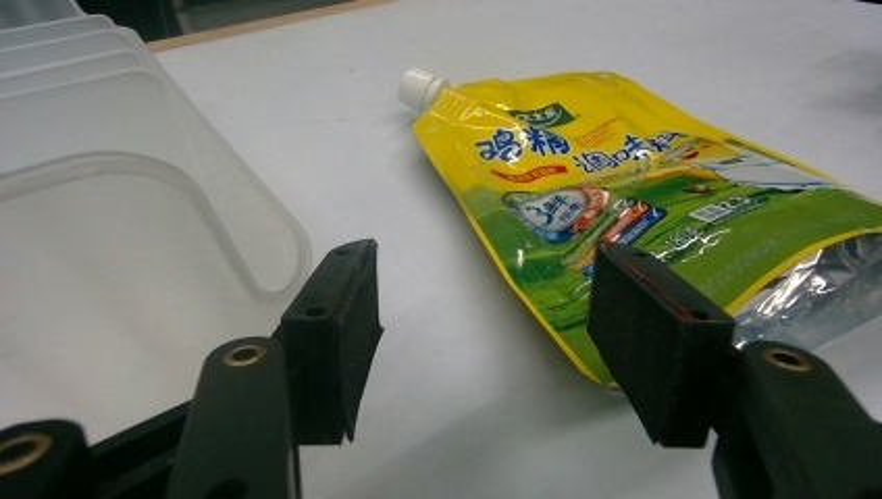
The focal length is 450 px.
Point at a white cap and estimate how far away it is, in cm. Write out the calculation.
Pixel: (421, 86)
Endpoints: (412, 107), (429, 74)
Apparent size = √((429 − 412)² + (107 − 74)²) = 37 px
Actual size ≈ 1.9 cm
Distance = focal length × actual size ÷ apparent size = 450 × 1.9 ÷ 37 = 23.1 cm
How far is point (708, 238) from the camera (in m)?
0.125
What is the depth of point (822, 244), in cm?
11.1
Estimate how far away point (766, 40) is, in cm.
33.3
